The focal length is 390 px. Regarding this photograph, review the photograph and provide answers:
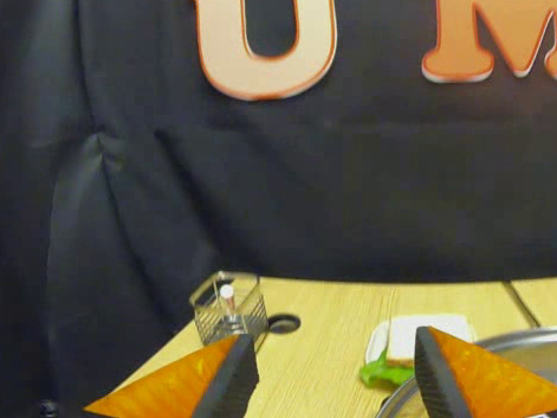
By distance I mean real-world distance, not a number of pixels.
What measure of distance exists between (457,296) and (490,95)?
0.383m

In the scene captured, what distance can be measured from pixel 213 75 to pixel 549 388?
0.687m

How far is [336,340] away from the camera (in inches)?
20.18

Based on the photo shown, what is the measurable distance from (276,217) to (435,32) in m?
0.467

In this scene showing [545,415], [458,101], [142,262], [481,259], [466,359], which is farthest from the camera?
[142,262]

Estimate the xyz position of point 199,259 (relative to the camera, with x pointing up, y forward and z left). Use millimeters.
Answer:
(-129, 816, 175)

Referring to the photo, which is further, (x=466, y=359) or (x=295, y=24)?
(x=295, y=24)

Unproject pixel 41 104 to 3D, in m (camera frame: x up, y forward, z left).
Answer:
(0.200, 0.583, 0.450)

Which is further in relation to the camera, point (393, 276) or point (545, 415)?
point (393, 276)

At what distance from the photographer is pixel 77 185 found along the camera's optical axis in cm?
64.8

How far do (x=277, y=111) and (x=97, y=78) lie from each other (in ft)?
1.292

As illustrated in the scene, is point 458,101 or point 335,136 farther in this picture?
point 335,136

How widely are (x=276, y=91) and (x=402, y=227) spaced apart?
34.7 cm

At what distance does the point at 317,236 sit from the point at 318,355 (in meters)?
0.283

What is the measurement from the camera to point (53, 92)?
606 millimetres

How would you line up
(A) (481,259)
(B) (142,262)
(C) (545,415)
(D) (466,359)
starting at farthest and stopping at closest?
(B) (142,262) → (A) (481,259) → (D) (466,359) → (C) (545,415)

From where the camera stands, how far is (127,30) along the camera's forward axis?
67.1 cm

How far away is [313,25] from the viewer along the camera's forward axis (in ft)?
1.797

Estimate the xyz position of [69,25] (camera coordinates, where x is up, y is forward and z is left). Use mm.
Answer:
(415, 624, 462)

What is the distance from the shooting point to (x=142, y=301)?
0.746 meters

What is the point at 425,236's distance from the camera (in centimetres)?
63.0

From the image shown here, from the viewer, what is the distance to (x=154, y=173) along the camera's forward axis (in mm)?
741

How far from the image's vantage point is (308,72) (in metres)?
0.581
